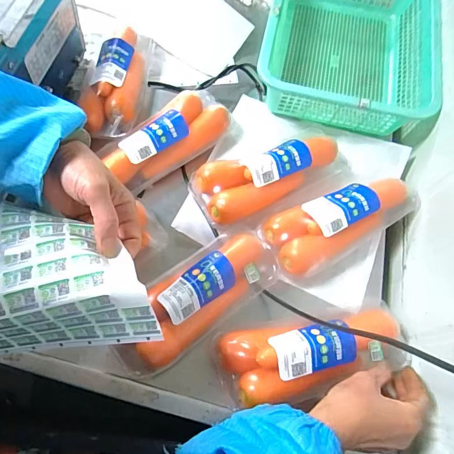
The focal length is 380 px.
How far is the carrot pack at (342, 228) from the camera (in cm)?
53.5
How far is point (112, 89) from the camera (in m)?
0.590
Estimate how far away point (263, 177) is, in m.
0.526
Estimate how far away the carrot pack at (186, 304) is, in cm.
47.9
